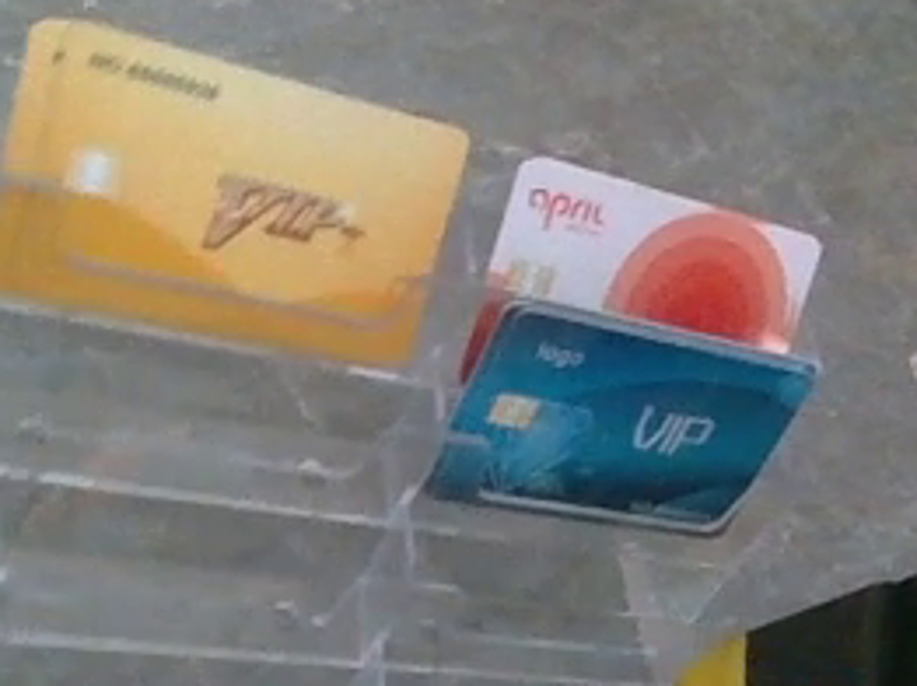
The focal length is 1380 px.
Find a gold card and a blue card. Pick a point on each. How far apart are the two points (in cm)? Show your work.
Gold card: pixel (194, 194), depth ≈ 27.9 cm
Blue card: pixel (593, 414), depth ≈ 32.4 cm
Offset across the image ≈ 9.4 cm
Depth offset = 32.4 − 27.9 = 4.5 cm
Total distance = √(offset across the image² + depth offset²) = √(9.4² + 4.5²) = 10.4 cm
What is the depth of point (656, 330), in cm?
31.6
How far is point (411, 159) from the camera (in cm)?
29.6
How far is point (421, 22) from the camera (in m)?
0.528
